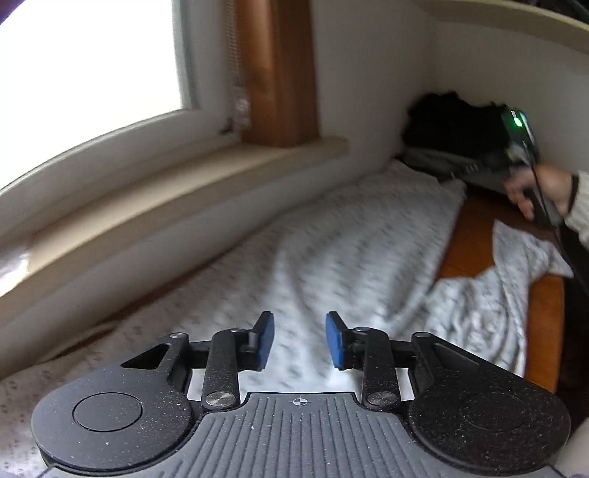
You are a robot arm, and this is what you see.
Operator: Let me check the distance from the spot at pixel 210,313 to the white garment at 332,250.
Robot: ~6.2in
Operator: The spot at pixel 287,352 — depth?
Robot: The camera is 8.4in from the spot at pixel 287,352.
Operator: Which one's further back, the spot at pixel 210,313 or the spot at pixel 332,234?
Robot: My answer is the spot at pixel 332,234.
